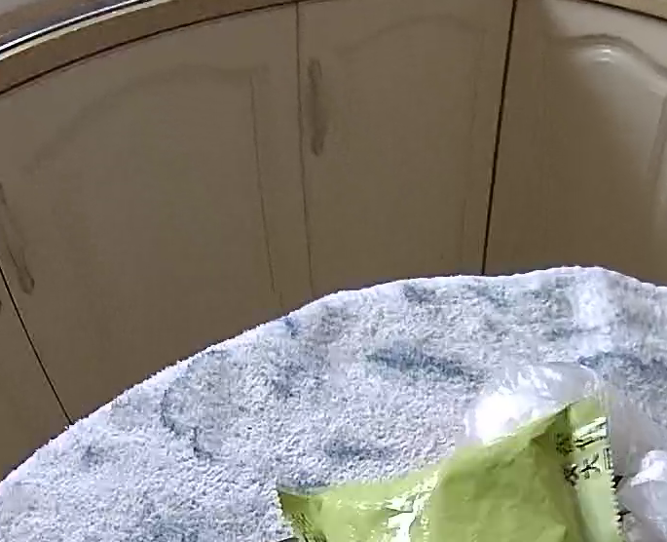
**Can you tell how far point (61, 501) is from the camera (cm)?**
20.4 centimetres

